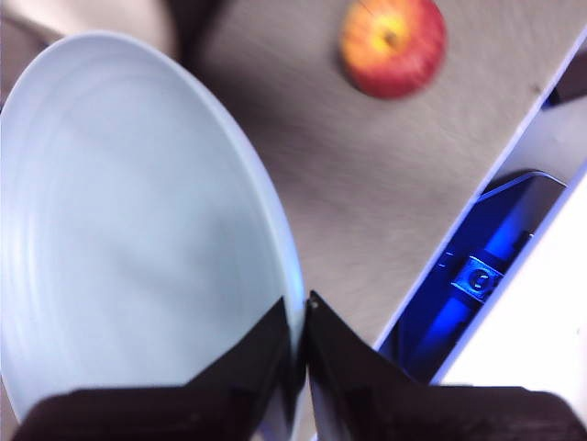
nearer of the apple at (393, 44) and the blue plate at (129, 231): The blue plate
